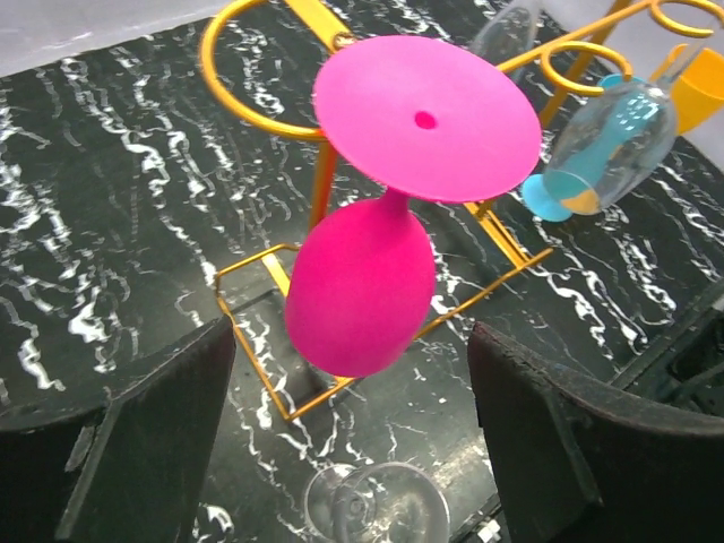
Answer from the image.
The estimated depth of the spot at <525, 34> from the camera is three hundred fifty-five millimetres.
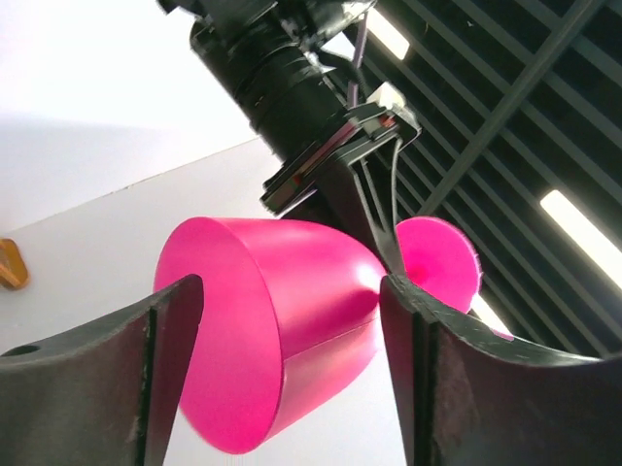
The estimated depth of the spot at <217, 253> from the camera is one hundred thirty-four millimetres.
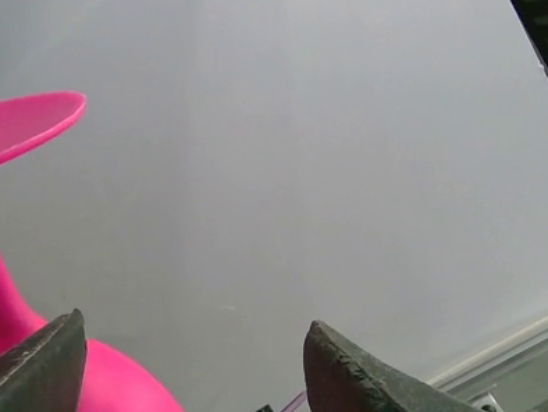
The estimated depth of the spot at <245, 178> from the camera is eight hundred two millimetres.
